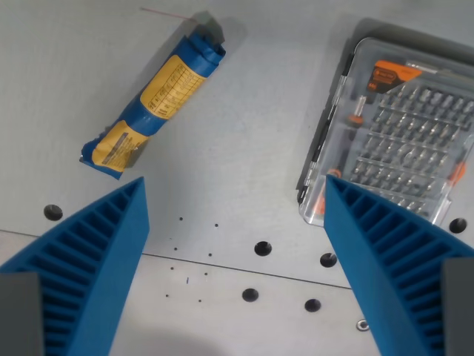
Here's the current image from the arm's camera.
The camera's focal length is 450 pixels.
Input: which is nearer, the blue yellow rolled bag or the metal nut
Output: the blue yellow rolled bag
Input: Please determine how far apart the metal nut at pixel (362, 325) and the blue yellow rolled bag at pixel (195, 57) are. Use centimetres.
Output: 35.8cm
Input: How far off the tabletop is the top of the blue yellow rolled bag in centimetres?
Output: 3.5cm
